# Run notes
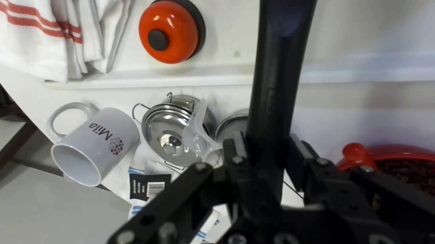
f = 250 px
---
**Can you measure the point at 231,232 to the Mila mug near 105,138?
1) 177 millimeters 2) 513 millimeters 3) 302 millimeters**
3) 302 millimeters

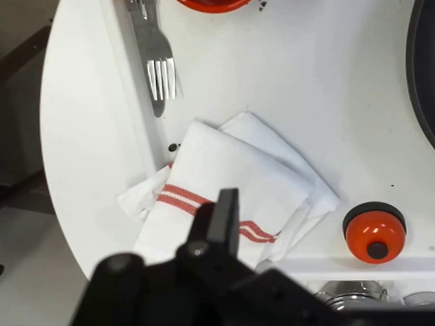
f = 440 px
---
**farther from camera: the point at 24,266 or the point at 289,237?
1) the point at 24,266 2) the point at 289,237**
1) the point at 24,266

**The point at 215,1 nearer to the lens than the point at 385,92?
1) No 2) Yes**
2) Yes

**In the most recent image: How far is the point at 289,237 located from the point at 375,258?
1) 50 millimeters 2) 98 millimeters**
2) 98 millimeters

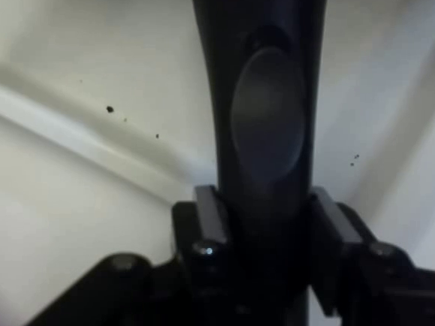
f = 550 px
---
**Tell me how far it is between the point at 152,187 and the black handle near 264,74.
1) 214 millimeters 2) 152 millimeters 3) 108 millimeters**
3) 108 millimeters

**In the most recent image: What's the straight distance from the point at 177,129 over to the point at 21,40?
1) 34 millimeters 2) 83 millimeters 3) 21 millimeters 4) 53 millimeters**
2) 83 millimeters

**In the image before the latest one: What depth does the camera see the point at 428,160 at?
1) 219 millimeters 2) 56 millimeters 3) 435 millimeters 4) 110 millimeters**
3) 435 millimeters

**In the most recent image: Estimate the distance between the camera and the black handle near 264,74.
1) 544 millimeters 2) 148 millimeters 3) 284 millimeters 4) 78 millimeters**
2) 148 millimeters

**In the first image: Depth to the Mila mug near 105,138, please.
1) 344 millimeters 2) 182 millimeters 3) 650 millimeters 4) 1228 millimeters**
1) 344 millimeters

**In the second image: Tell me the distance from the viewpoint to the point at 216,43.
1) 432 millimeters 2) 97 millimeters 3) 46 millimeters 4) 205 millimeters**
1) 432 millimeters

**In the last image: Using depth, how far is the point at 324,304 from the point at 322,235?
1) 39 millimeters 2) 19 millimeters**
2) 19 millimeters

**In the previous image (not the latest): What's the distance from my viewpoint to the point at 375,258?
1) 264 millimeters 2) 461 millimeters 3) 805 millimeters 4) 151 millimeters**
2) 461 millimeters

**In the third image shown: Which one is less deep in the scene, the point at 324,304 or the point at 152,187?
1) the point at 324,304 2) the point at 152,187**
1) the point at 324,304

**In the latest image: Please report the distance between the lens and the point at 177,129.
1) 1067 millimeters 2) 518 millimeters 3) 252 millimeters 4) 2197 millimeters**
3) 252 millimeters

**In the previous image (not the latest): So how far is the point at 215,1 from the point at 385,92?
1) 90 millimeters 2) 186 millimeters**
2) 186 millimeters

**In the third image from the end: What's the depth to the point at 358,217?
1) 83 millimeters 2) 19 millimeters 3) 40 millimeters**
1) 83 millimeters

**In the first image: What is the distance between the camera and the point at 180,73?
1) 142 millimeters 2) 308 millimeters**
2) 308 millimeters

